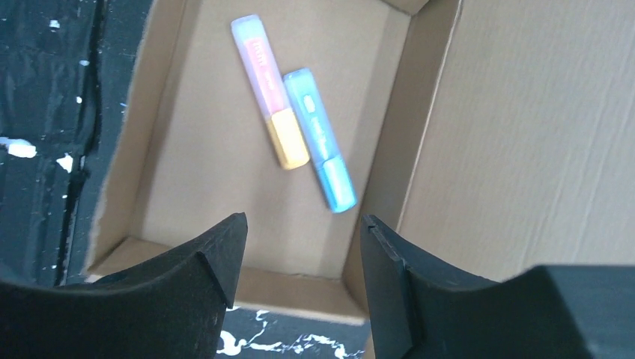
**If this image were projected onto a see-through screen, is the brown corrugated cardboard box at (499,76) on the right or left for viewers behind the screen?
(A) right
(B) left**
B

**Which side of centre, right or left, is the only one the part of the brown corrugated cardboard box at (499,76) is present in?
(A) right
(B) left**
A

